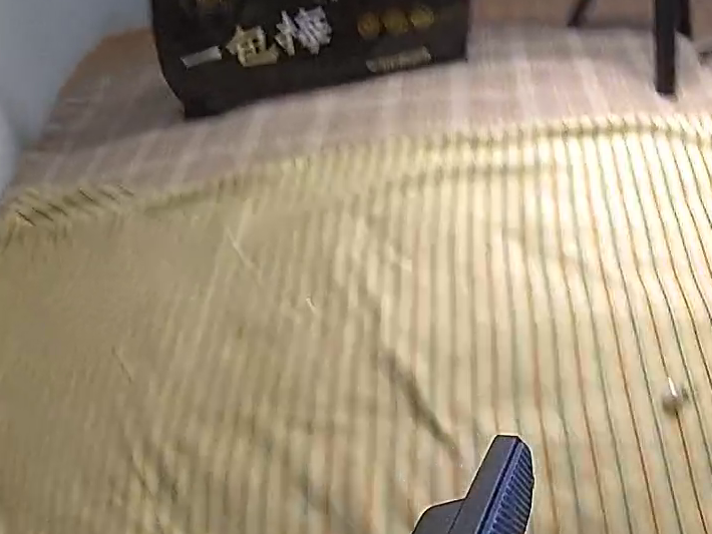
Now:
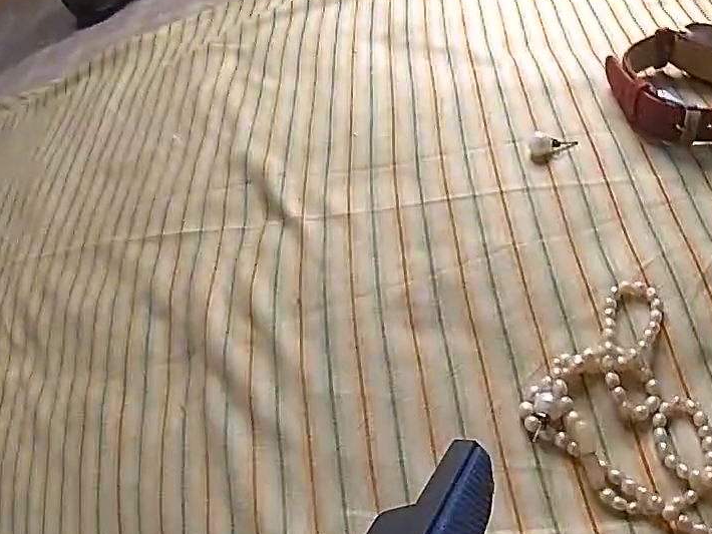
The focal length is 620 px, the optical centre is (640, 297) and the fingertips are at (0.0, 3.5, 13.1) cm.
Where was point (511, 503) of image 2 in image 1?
out of view
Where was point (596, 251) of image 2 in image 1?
out of view
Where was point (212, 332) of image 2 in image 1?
out of view
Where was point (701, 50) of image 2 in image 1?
out of view
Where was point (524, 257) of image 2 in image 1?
[656, 503]
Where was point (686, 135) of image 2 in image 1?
out of view
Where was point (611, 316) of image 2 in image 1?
out of view
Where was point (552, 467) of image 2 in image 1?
out of view
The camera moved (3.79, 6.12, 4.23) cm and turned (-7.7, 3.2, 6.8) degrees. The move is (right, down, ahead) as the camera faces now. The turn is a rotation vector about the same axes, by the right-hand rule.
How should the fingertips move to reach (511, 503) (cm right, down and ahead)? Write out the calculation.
Match in image 1: out of view, so can't triangulate
Depth ≈ 15.5 cm
Right of the camera ≈ -3.4 cm
Down from the camera ≈ 5.4 cm
From the fingertips = (right, down, depth) - fingertips = (-3.4, 5.4, 15.5) - (0.0, 3.5, 13.1) = (-3.4, 1.9, 2.4) cm
Between the fingers? no
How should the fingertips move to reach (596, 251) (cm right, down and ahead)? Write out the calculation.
Match in image 1: out of view, so can't triangulate
Depth ≈ 20.2 cm
Right of the camera = (x - centre x) × depth / focal length = (596 - 640) × 20.2 / 620 = -1.4 cm
Down from the camera = (y - centre y) × depth / focal length = (251 - 297) × 20.2 / 620 = -1.5 cm
From the fingertips = (right, down, depth) - fingertips = (-1.4, -1.5, 20.2) - (0.0, 3.5, 13.1) = (-1.4, -5.0, 7.1) cm
Between the fingers? no
